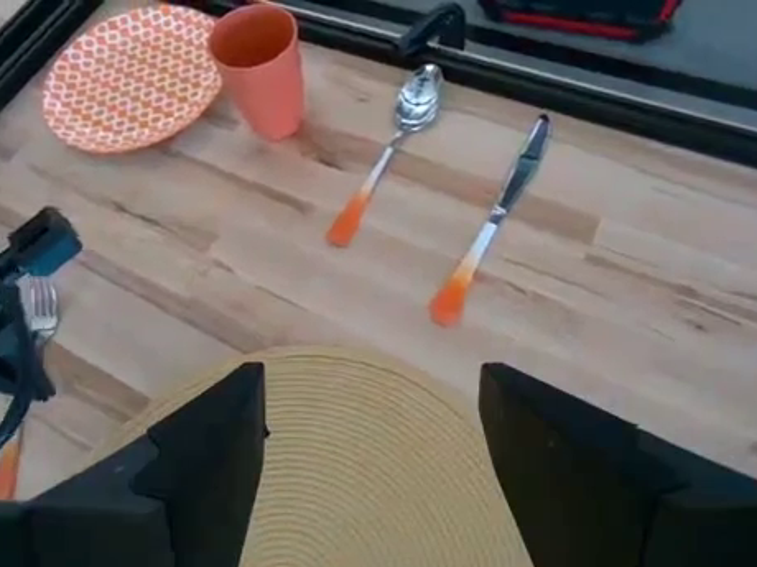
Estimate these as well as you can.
### Say which of the orange-tipped handle at (5, 477) and the knife at (448, 303) is closer to the gripper's fingertips.
the knife

